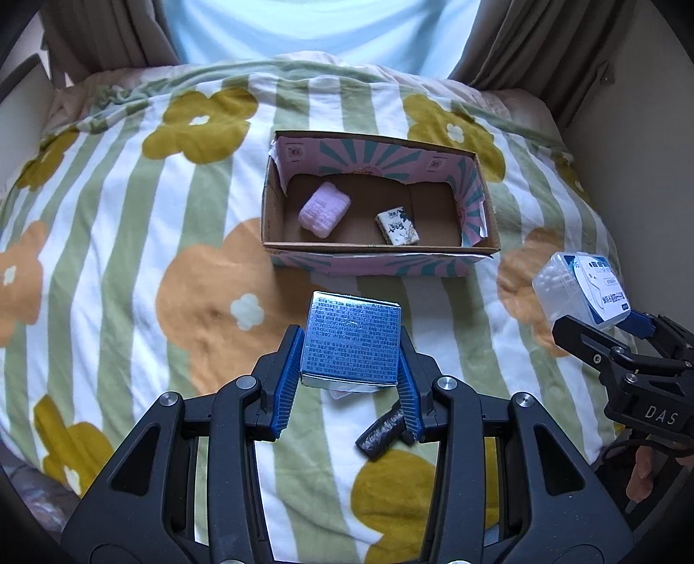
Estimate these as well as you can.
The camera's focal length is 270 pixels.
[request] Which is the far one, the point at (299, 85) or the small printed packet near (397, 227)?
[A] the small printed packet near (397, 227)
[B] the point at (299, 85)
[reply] [B]
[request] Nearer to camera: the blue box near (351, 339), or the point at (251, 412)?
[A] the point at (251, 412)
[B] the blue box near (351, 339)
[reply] [A]
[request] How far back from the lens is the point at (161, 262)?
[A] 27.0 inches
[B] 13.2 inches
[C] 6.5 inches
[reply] [B]
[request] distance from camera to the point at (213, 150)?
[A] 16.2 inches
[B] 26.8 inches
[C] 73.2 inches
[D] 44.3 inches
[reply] [A]
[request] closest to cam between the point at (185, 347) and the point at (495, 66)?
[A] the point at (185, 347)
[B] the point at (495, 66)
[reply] [A]
